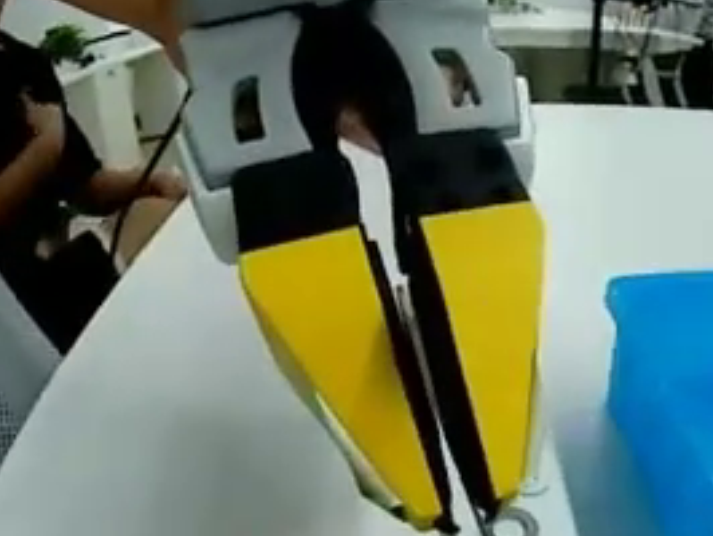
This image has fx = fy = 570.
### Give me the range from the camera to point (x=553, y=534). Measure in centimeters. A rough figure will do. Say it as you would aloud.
sixteen centimetres

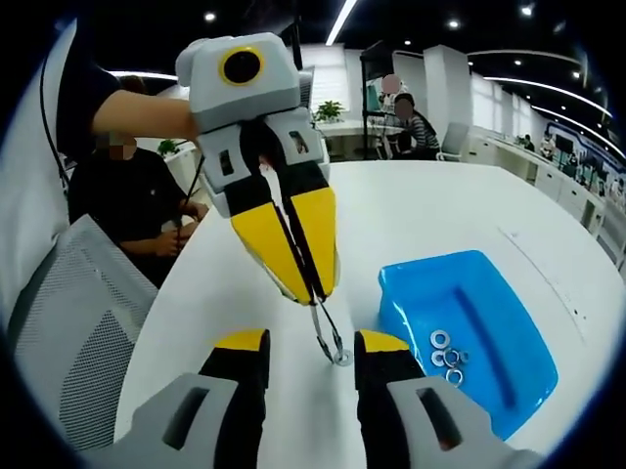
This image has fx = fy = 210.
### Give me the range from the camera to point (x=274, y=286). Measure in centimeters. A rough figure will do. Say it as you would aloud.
twenty-two centimetres

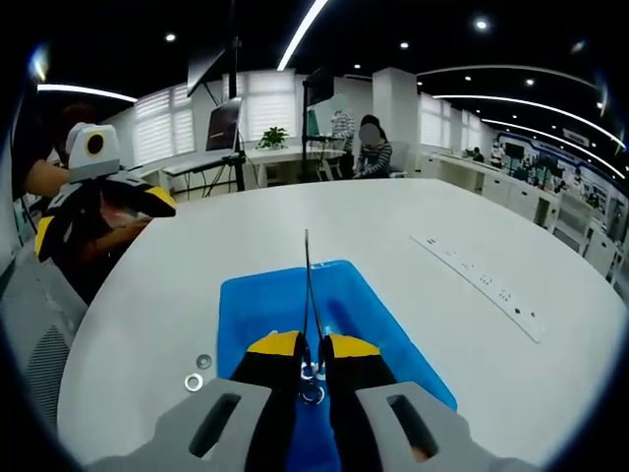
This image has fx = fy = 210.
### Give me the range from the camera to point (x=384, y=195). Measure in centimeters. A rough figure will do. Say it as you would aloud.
fifty-seven centimetres

